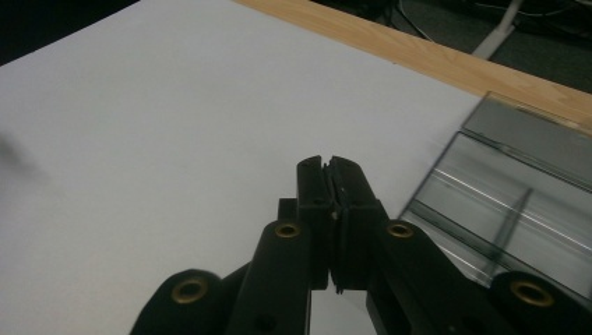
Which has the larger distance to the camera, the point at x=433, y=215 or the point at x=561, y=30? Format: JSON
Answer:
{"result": "point at x=561, y=30"}
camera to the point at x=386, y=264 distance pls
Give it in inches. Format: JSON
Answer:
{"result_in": 2.6}
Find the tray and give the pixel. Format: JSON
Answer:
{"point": [517, 173]}
